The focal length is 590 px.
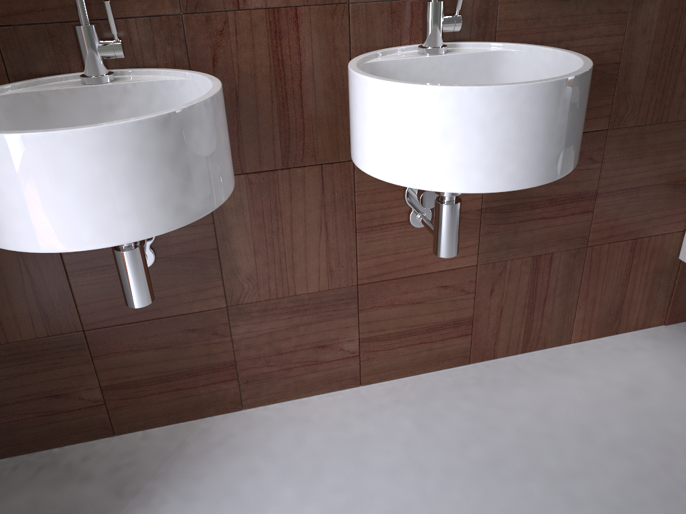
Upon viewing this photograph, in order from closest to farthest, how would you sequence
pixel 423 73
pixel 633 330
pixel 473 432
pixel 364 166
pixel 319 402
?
pixel 364 166 < pixel 423 73 < pixel 473 432 < pixel 319 402 < pixel 633 330

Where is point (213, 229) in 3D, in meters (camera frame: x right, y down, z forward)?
(-0.28, -0.06, 1.28)

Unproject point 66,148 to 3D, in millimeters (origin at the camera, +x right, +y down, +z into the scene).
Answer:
(-346, -136, 744)

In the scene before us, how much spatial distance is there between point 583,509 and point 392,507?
0.40 m

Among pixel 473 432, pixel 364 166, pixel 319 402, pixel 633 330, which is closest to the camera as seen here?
pixel 364 166

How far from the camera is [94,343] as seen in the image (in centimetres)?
134

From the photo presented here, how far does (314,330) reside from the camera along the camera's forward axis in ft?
4.84

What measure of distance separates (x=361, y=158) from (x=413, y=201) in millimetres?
357

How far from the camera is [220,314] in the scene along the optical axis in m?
1.39

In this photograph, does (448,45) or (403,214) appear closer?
(448,45)

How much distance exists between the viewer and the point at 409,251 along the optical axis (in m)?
1.44

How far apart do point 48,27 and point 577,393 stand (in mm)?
1444

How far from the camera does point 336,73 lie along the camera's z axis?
1201mm

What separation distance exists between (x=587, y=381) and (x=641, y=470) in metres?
0.30

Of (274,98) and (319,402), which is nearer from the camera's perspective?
(274,98)

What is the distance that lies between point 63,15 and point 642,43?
1.20m

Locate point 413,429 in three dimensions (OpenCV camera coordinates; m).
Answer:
(0.17, 0.42, 1.45)

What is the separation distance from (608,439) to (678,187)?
684 millimetres

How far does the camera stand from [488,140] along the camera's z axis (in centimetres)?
90

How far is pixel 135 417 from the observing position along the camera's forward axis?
146 centimetres

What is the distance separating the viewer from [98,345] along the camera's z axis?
1344 mm

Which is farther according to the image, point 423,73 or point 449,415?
point 449,415

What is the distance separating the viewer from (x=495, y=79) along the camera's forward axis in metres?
1.20
